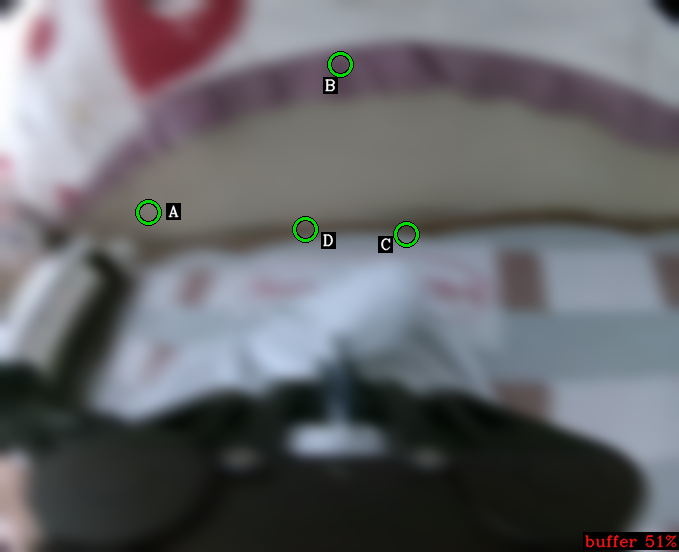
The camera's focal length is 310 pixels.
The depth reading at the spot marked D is 0.370 metres.
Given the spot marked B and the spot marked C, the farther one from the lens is the spot marked C.
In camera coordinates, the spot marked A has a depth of 0.484 metres.
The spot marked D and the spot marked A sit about 0.326 metres from each other.
